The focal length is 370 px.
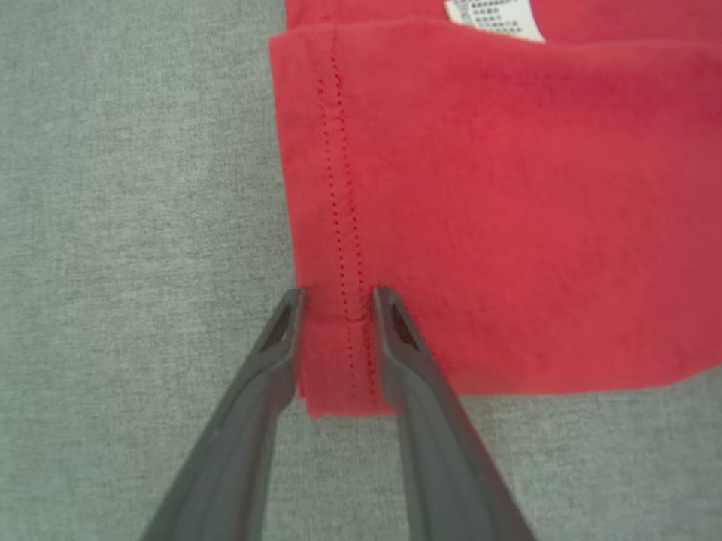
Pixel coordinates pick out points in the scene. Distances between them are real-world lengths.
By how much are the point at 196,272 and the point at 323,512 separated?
2.98 inches

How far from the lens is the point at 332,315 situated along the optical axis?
9.8 centimetres

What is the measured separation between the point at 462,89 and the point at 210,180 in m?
0.077

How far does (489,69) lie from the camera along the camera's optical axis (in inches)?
4.00

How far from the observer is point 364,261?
0.099 metres

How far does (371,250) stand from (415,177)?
0.077ft

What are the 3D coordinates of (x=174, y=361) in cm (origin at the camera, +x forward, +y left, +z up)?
(10.2, 5.4, -2.6)

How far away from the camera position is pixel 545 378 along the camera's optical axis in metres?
0.097

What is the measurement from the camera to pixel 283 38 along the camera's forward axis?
10.2 centimetres

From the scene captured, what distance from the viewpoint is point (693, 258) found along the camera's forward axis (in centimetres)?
9.9

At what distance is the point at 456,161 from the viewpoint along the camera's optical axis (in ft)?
0.334

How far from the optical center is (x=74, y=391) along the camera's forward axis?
10.3cm

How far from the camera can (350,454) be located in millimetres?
100

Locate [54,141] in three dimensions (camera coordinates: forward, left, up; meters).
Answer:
(0.111, 0.102, 0.043)

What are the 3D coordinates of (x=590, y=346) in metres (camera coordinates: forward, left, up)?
(0.097, -0.058, -0.019)

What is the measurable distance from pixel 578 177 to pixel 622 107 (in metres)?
0.024

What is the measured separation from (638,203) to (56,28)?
0.197m

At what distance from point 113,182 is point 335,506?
11.6 cm
